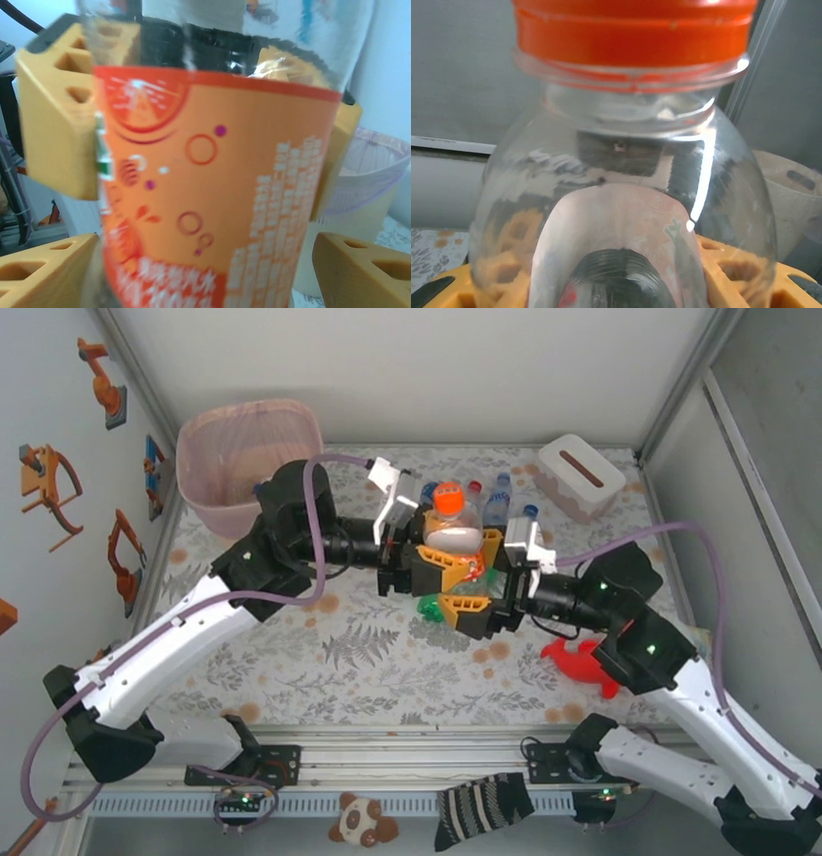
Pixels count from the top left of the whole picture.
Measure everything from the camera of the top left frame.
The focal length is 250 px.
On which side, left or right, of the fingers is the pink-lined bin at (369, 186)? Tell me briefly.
Pretty sure it's right.
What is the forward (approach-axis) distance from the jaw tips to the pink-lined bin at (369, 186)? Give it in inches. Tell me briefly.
The pink-lined bin at (369, 186) is 10.2 in ahead.
